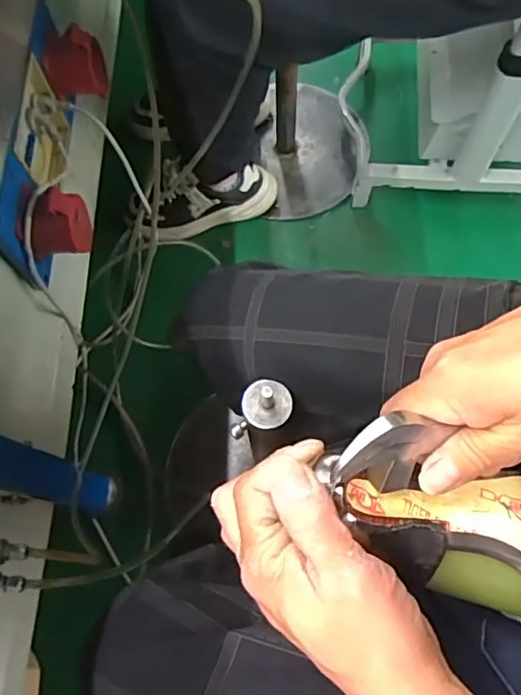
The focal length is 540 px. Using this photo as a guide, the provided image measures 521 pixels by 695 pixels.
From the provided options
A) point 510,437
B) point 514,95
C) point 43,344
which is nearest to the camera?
point 510,437

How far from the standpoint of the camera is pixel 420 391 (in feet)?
0.876

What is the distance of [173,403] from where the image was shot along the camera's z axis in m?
1.081

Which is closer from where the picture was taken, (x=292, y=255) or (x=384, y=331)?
(x=384, y=331)

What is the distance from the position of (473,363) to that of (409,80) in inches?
44.47

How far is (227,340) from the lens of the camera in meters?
0.441

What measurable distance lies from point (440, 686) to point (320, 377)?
0.219m

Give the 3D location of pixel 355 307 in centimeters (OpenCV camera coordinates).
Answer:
(7.3, -3.0, 41.7)

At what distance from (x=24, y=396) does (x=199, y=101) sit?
0.462 metres

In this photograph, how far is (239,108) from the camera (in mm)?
776

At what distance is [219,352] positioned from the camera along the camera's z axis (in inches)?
17.74

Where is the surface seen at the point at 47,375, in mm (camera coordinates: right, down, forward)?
(-287, 38, 732)

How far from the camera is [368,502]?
271 millimetres

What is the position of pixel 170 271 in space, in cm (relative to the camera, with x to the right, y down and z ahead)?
(-16.7, -14.0, 100.6)

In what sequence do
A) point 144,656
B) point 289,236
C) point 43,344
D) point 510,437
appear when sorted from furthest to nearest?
1. point 289,236
2. point 43,344
3. point 144,656
4. point 510,437

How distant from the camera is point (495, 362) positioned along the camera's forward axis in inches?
9.81

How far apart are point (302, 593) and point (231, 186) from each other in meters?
0.873

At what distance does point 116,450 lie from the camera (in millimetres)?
948

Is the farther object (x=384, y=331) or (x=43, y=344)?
(x=43, y=344)

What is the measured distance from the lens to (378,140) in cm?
130.5

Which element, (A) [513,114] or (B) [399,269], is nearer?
(A) [513,114]

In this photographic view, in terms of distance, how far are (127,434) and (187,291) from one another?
28.3 centimetres

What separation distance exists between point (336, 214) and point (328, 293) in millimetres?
712
